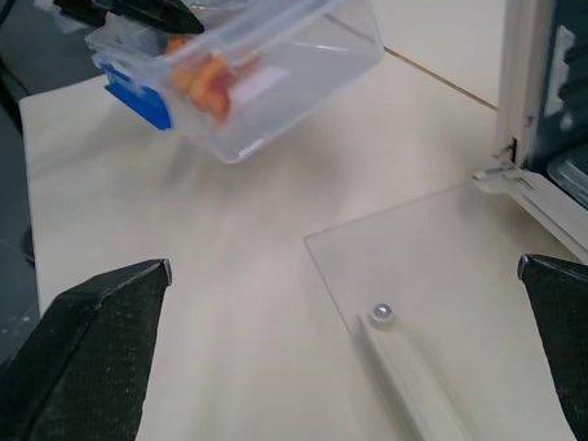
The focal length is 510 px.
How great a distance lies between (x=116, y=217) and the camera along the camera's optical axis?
0.42m

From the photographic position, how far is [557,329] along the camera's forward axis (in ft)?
0.28

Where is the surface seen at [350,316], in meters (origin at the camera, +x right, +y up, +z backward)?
(0.034, -0.057, -0.305)

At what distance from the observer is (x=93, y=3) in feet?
1.16

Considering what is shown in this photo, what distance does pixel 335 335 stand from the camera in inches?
11.65

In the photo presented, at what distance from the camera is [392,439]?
0.24 metres

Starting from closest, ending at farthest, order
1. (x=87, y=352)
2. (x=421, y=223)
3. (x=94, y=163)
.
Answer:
1. (x=87, y=352)
2. (x=421, y=223)
3. (x=94, y=163)

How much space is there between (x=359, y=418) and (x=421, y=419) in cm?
3.4

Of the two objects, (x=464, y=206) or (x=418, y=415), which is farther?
(x=464, y=206)

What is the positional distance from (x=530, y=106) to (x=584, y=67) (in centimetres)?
3.7

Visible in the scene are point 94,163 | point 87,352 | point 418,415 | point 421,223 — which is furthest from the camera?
point 94,163

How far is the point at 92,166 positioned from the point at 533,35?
385 millimetres

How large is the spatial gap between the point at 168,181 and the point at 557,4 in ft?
1.04

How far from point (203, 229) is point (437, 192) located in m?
0.18

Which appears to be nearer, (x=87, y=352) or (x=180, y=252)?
(x=87, y=352)

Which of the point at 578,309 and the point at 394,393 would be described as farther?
the point at 394,393

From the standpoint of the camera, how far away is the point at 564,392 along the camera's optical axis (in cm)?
8.2

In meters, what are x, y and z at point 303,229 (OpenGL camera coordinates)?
(0.007, -0.006, -0.369)

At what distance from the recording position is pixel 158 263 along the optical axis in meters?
0.10

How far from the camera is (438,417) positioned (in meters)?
0.24

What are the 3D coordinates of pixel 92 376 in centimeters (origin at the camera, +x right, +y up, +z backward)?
(-2.7, -2.1, -6.9)

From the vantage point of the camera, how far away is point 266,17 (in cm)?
30.1
